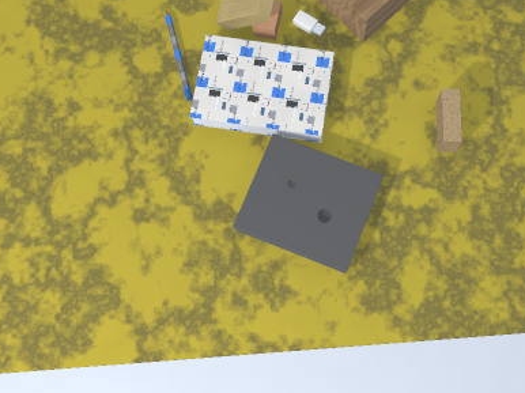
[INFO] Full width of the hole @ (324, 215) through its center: 1.8 centimetres
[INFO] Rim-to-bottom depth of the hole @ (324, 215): 0.8 centimetres
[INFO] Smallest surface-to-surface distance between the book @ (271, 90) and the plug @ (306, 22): 3.1 centimetres
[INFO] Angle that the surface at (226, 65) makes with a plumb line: 90 degrees
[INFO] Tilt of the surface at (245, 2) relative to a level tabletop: 40 degrees
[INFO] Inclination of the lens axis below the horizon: 76 degrees
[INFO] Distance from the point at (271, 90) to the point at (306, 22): 11.8 centimetres
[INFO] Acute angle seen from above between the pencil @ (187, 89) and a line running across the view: 75 degrees
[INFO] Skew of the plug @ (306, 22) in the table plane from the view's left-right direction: 34 degrees
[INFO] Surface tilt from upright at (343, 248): 90 degrees
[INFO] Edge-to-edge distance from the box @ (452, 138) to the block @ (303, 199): 8.6 centimetres
